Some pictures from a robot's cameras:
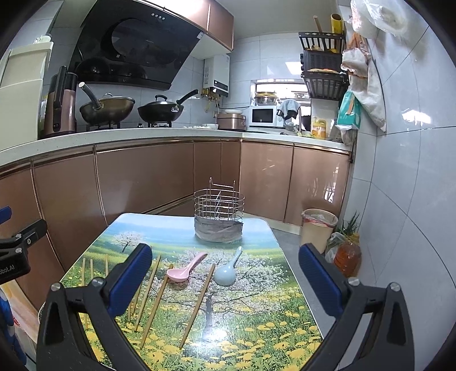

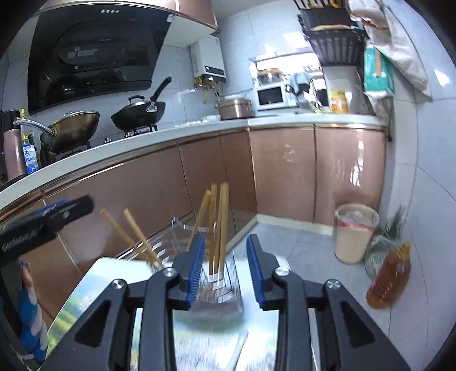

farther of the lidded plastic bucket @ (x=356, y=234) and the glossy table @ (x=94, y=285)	The lidded plastic bucket.
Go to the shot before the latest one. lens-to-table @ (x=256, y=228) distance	605 mm.
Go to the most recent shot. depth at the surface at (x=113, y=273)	382 mm.
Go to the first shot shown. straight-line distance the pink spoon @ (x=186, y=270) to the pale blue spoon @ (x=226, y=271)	97 mm.
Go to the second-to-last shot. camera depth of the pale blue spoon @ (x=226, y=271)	377 mm.
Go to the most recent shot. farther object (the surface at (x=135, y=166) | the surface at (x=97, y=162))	The surface at (x=135, y=166).
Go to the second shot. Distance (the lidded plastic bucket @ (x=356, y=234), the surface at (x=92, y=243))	1109 mm.
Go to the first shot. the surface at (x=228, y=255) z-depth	458 mm.
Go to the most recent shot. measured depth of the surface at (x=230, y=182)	1006 mm.
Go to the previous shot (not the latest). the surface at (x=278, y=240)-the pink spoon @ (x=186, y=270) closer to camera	The pink spoon @ (x=186, y=270).
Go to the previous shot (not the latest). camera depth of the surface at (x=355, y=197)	889 mm.
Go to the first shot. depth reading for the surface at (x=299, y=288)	334 mm.
